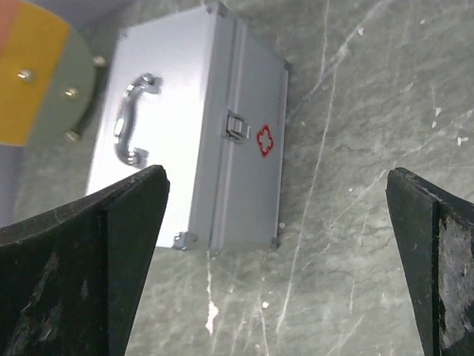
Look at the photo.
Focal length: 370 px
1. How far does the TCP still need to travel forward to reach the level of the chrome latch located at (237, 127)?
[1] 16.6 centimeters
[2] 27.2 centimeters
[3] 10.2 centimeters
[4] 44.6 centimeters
1
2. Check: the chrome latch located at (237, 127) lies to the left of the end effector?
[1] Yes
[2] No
1
